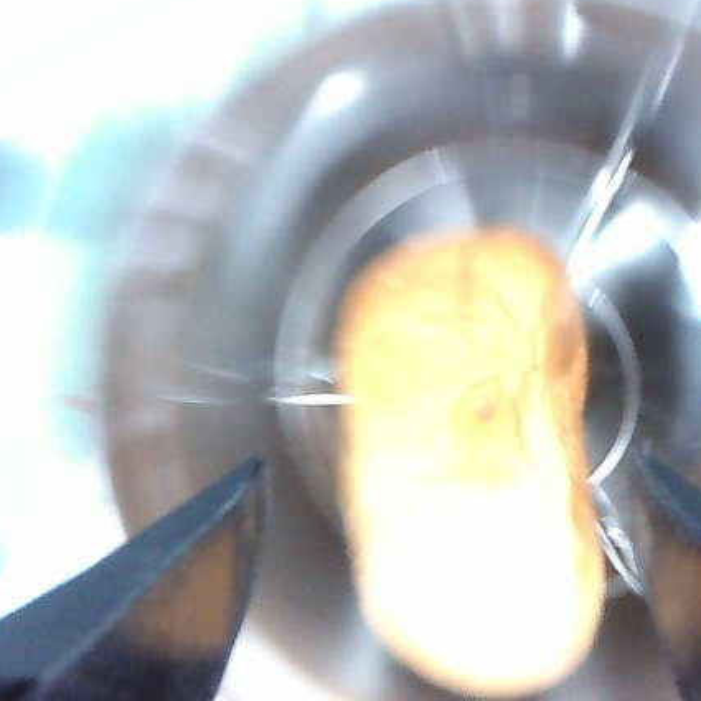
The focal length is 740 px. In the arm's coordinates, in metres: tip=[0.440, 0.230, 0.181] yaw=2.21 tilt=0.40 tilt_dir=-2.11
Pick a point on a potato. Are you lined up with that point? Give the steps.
Potato: pixel (470, 456)
Where the gripper would land: (461, 468)
Error right in the image ≈ 0.002 m
Error up in the image ≈ 0.002 m
Image right, in the arm's axes = (cos(yaw), sin(yaw)) = (cos(2.21), sin(2.21)) = (-0.597, 0.803)
Image up, in the arm's axes = (-sin(yaw), cos(yaw)) = (-0.803, -0.597)
Move = error right × image right + error up × image up = 0.002 × (-0.597, 0.803) + 0.002 × (-0.803, -0.597) = (-0.003, 0.000) m
Goal = tip + move = (0.440, 0.230) + (-0.003, 0.000) = (0.437, 0.230) m
Distance to move = √((-0.003)² + 0.000²) = 0.003 m
Lined up (within 0.02 m)? 0.003 < 0.02, so yes
